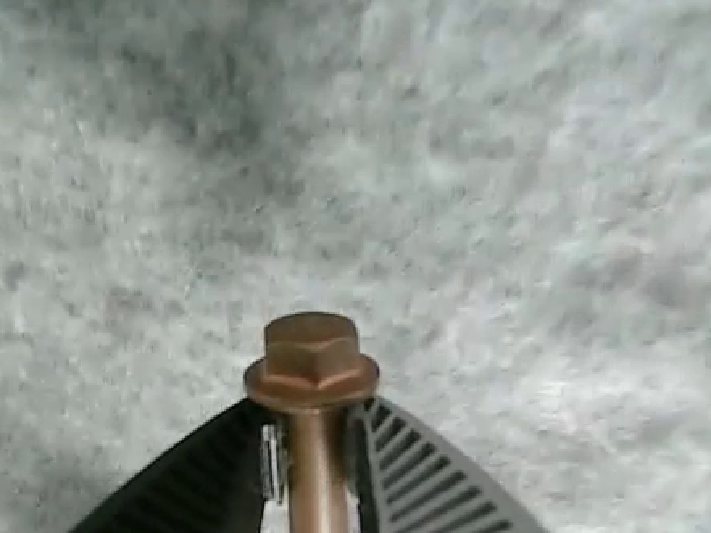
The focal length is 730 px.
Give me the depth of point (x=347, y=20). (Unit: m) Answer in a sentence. Point (x=347, y=20) sits 0.129 m from the camera.
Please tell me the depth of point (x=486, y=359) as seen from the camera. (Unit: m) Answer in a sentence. Point (x=486, y=359) appears at a camera distance of 0.167 m.
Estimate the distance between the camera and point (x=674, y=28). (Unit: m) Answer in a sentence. The depth of point (x=674, y=28) is 0.128 m.
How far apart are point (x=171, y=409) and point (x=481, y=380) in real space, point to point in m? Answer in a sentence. Point (x=481, y=380) lies at a distance from point (x=171, y=409) of about 0.078 m.
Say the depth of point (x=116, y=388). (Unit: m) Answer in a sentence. The distance between the lens and point (x=116, y=388) is 0.180 m.
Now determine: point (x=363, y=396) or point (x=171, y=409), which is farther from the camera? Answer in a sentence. Of the two, point (x=363, y=396) and point (x=171, y=409), the farther is point (x=171, y=409).
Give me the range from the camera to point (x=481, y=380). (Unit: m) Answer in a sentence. The camera depth at point (x=481, y=380) is 0.170 m.
